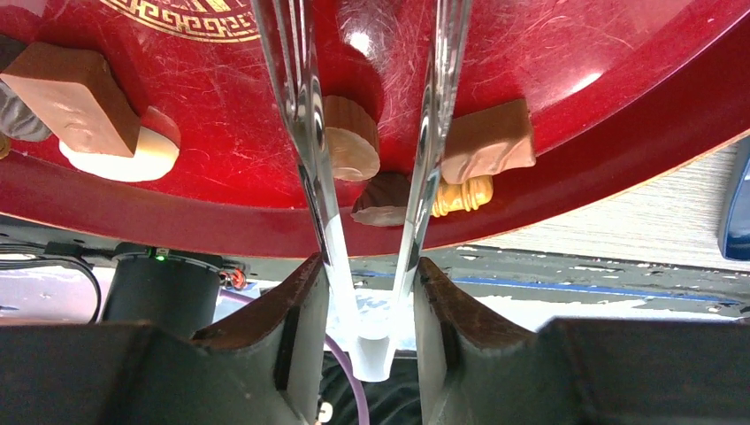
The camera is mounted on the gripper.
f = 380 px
<question>Camera-to-tan chocolate located at (x=58, y=77) range (centimetres)? Round it. Answer in a sentence.</question>
<answer>Relative to the camera, the tan chocolate located at (x=58, y=77) sits at a depth of 10 centimeters.</answer>
<question>Under 6 centimeters from my fingertips to the red plate located at (x=626, y=68)?</question>
<answer>Nope</answer>
<question>What lateral correction lines the TCP up with the tan chocolate located at (x=58, y=77) (centimetres)? Round it. Answer in a sentence.</question>
<answer>The left/right gap between the gripper fingers and the tan chocolate located at (x=58, y=77) measures 8 centimeters to the left.</answer>
